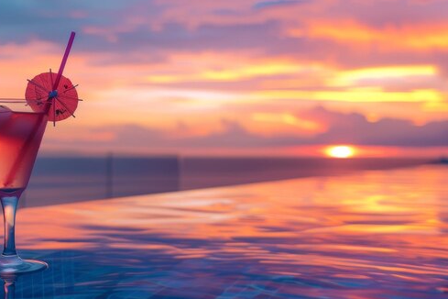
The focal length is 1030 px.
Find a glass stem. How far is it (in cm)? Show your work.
Position in the image: (9, 224)
Edges: (8, 255), (9, 196)
Size in the image = √((9 − 8)² + (255 − 196)²) = 59 px
Real size ≈ 5.9 cm
Depth = focal length × real size / size in the image = 1030 × 5.9 / 59 = 103.0 cm
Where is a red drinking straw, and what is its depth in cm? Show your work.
Position in the image: (46, 107)
Edges: (9, 181), (73, 32)
Size in the image = √((73 − 9)² + (181 − 32)²) = 162 px
Real size ≈ 17.4 cm
Depth = focal length × real size / size in the image = 1030 × 17.4 / 162 = 110.6 cm
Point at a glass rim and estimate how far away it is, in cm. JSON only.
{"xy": [1, 100], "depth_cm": 103.3}
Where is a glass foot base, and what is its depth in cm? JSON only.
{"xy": [9, 266], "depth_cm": 97.6}
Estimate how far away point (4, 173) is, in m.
1.05
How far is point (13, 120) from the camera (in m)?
1.04
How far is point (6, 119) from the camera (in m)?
1.04
